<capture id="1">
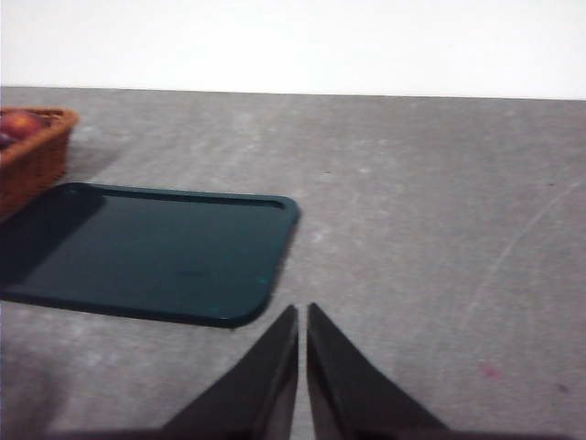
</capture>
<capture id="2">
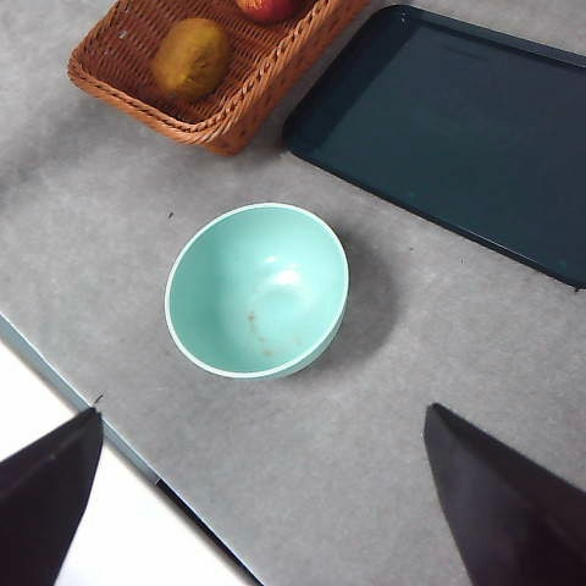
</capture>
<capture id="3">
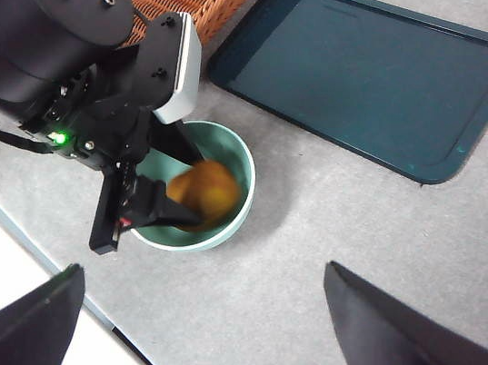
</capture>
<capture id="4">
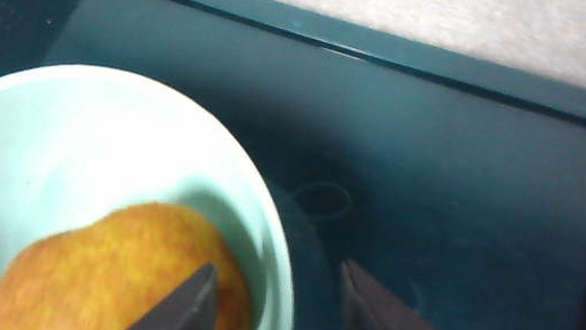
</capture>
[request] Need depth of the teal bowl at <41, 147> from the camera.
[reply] 16.1 cm
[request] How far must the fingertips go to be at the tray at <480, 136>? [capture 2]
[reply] 34.4 cm
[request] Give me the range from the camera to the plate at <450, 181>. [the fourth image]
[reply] 16.6 cm
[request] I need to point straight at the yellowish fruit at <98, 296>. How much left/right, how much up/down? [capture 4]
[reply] left 4.6 cm, down 0.7 cm
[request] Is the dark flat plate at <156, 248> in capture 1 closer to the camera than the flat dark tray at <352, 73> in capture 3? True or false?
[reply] true
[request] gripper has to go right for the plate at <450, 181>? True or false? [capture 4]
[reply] true
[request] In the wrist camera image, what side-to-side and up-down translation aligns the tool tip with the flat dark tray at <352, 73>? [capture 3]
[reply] right 14.4 cm, up 2.1 cm
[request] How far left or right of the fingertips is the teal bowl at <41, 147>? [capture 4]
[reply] left 7.4 cm
